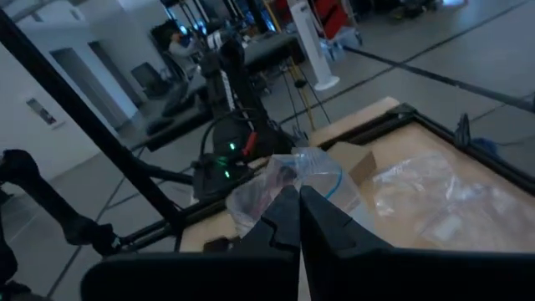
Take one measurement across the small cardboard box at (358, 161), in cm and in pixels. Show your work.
Real size ≈ 11.0 cm
Edge pixels: (340, 142), (370, 174)
Size in pixels = √((370 − 340)² + (174 − 142)²) = 44 px
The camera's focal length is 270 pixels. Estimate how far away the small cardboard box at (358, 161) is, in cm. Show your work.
Depth = focal length × real size ÷ size in pixels = 270 × 11.0 ÷ 44 = 67.5 cm
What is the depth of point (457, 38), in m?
2.776
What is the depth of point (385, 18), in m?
4.486
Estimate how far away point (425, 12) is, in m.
3.824
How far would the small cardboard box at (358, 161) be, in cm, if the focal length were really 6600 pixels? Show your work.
Depth = focal length × real size ÷ size in pixels = 6600 × 11.0 ÷ 44 = 1650.0 cm
